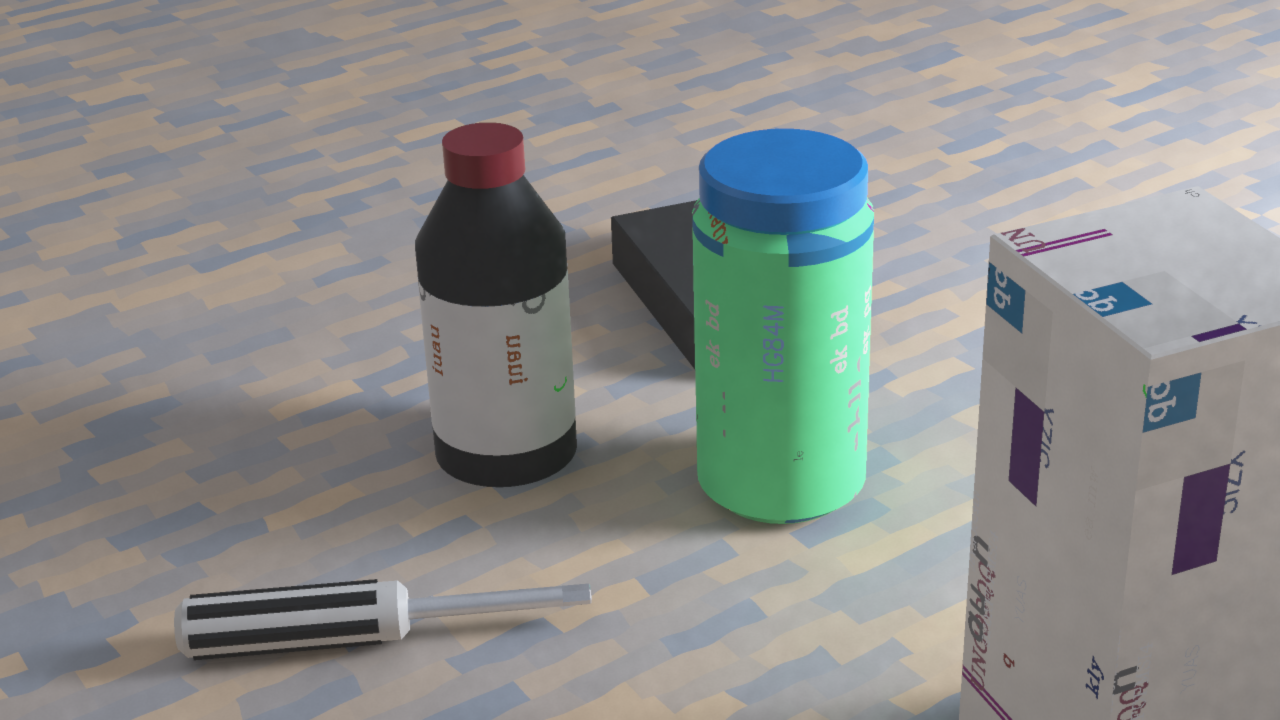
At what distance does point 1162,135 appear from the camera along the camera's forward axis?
3.445 ft

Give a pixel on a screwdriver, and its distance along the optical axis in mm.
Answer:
[333, 615], 693 mm

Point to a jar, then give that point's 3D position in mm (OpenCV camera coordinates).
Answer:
(782, 323), at (50, -13, 710)

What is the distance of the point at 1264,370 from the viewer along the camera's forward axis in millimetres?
526

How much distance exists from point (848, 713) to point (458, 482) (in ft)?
0.655

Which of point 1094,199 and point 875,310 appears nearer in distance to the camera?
point 875,310

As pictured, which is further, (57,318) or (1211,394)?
(57,318)

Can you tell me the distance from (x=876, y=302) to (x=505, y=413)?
0.698ft

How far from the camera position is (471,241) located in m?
0.741

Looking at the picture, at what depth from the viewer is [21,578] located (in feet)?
2.448

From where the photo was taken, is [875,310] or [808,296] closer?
[808,296]

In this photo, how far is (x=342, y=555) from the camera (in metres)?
0.752

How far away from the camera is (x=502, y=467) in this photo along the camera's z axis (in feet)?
2.570

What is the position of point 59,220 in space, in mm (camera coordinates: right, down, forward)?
(-288, -69, 1003)

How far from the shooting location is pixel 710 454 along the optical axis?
0.757 metres

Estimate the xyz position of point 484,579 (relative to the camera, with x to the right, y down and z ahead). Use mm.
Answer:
(-57, 80, 737)

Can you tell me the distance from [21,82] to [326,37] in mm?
177

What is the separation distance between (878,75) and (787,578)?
47.1 cm

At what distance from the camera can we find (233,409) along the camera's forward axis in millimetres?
844
